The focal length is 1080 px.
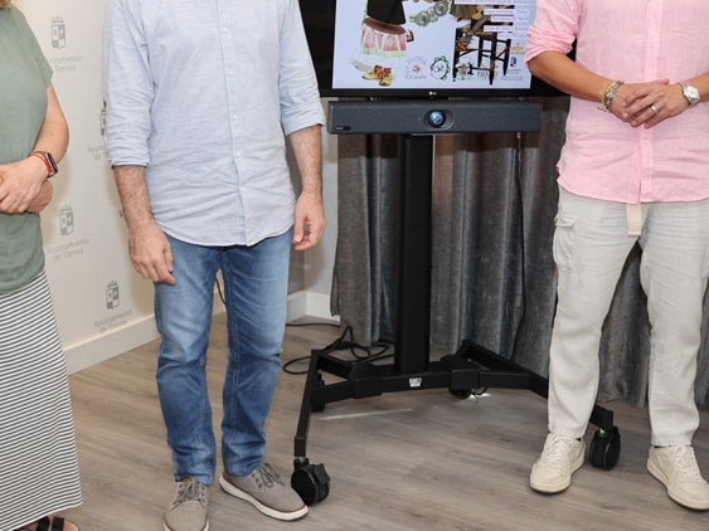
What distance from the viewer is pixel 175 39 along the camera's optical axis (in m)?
2.36

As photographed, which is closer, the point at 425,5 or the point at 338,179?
the point at 425,5

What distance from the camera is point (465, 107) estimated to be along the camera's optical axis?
10.0 feet

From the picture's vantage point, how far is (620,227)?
110 inches

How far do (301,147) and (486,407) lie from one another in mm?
1304

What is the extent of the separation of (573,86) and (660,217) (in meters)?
0.40

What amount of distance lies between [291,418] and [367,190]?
3.41 feet

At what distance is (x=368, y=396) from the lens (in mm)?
3313

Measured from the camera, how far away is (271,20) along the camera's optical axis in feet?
8.12

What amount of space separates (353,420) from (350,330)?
80 cm

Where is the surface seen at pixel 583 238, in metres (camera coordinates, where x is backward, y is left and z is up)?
(-2.81, -0.58, 0.07)

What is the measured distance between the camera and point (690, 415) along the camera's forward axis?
2956 millimetres

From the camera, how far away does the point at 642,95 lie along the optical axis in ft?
8.56

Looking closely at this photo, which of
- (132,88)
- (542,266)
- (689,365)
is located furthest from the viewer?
(542,266)

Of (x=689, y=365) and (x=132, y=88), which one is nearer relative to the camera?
(x=132, y=88)

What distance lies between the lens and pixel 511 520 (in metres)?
2.79

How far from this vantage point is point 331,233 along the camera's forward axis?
4466 mm

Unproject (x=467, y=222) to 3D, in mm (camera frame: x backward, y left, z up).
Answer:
(-3883, -400, 157)

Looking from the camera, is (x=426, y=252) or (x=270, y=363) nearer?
(x=270, y=363)

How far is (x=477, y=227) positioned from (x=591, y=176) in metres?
1.16

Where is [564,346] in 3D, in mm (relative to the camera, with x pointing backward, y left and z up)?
(-2945, -558, -215)

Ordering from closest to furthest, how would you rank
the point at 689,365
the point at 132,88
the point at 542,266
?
the point at 132,88
the point at 689,365
the point at 542,266

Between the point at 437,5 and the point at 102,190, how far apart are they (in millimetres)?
1485
